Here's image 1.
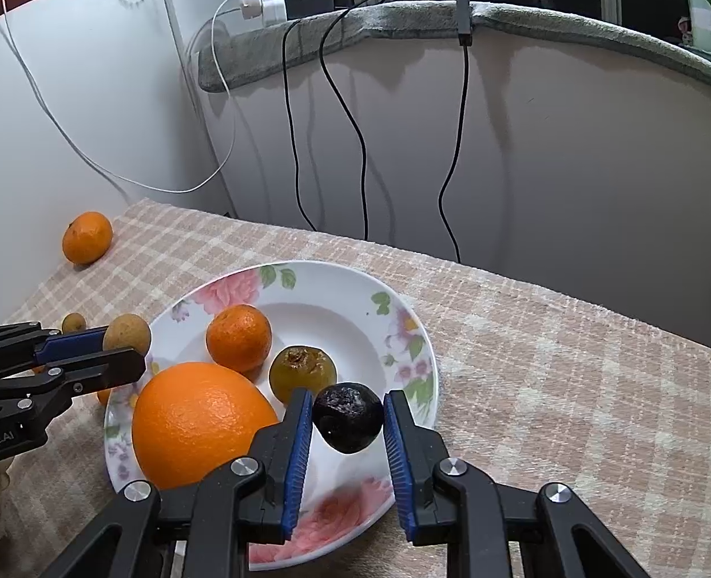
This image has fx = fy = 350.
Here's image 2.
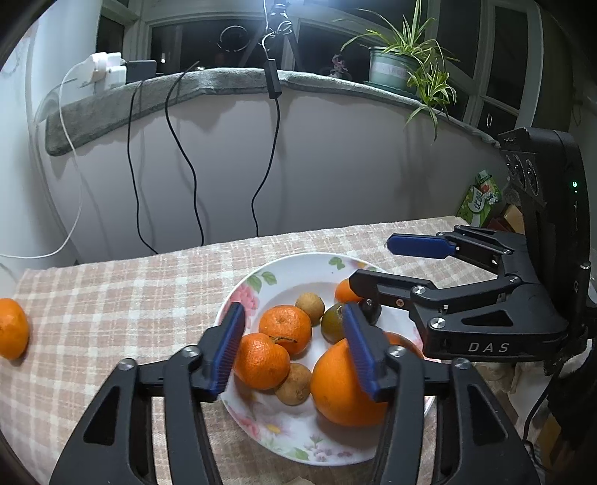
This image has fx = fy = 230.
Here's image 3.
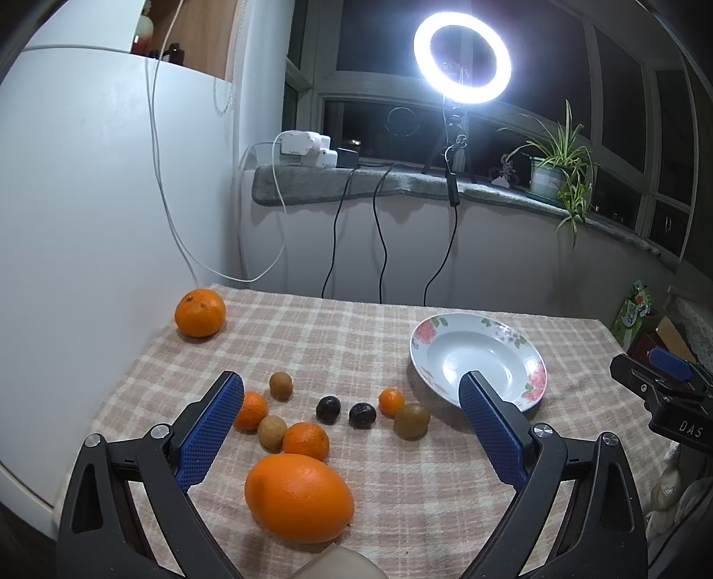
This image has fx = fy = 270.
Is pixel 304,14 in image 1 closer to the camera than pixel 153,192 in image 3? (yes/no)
No.
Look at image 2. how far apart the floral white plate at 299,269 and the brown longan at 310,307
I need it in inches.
Around 1.6 inches.
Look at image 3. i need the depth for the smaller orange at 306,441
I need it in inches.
Around 7.3 inches.
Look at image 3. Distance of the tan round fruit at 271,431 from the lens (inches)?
Around 7.8 inches.
